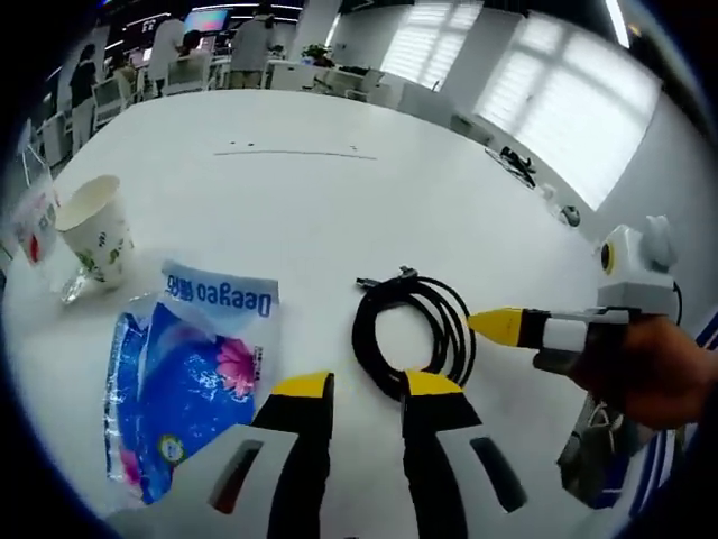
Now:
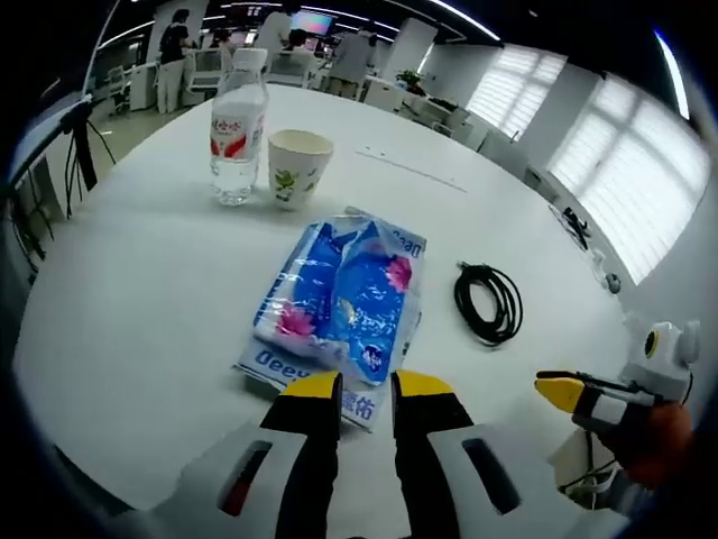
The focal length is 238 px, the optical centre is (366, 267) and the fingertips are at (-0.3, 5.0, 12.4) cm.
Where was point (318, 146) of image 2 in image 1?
[98, 200]
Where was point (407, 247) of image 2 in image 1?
[250, 303]
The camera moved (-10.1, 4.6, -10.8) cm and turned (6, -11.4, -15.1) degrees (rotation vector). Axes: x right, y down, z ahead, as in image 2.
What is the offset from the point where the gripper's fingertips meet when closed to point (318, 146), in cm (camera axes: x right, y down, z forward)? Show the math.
Same point in image 1: (98, 200)
Lens distortion: too large to triangulate
Estimated depth ≈ 24.6 cm
Right of the camera ≈ -5.7 cm
Down from the camera ≈ -14.0 cm
Offset = (right, down, depth) - fingertips = (-5.7, -14.0, 24.6) - (-0.3, 5.0, 12.4) = (-5.4, -19.0, 12.2) cm
Between the fingers? no
